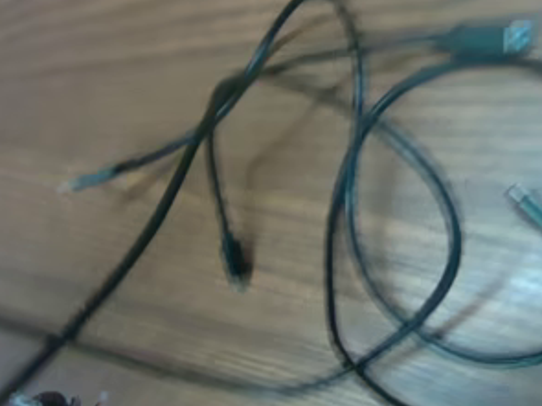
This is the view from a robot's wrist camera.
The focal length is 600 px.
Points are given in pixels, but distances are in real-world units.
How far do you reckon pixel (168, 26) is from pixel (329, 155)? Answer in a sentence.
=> The vector from pixel (168, 26) to pixel (329, 155) has a length of 14.3 cm.
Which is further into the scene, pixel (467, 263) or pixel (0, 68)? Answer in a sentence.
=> Ranking pixel (467, 263) and pixel (0, 68) by depth, the farther comes out as pixel (0, 68).
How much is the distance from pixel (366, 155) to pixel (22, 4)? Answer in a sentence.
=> A string stretched from pixel (366, 155) to pixel (22, 4) would measure 28.6 cm.
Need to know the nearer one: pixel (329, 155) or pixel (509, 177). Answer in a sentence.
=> The nearer to the camera, of pixel (329, 155) and pixel (509, 177), is pixel (509, 177).
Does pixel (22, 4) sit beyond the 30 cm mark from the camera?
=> Yes.
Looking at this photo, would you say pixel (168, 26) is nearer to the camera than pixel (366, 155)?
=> No.
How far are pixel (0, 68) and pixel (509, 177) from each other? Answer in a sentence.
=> The actual distance between pixel (0, 68) and pixel (509, 177) is close to 36.0 cm.
